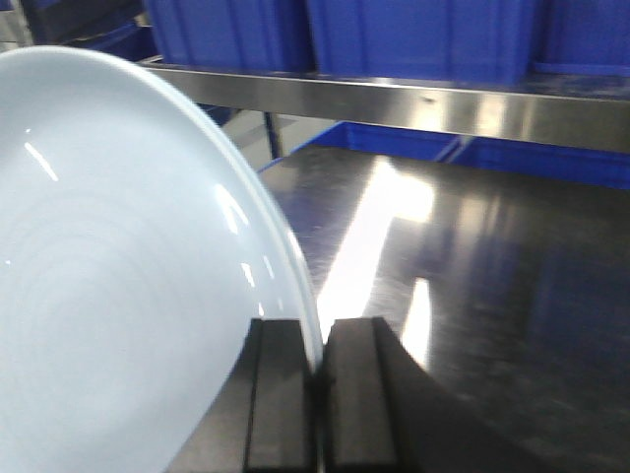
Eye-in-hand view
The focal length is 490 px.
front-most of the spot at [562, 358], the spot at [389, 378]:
the spot at [389, 378]
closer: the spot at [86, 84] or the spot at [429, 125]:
the spot at [86, 84]
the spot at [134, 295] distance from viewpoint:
169 mm
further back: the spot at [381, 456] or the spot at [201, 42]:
the spot at [201, 42]
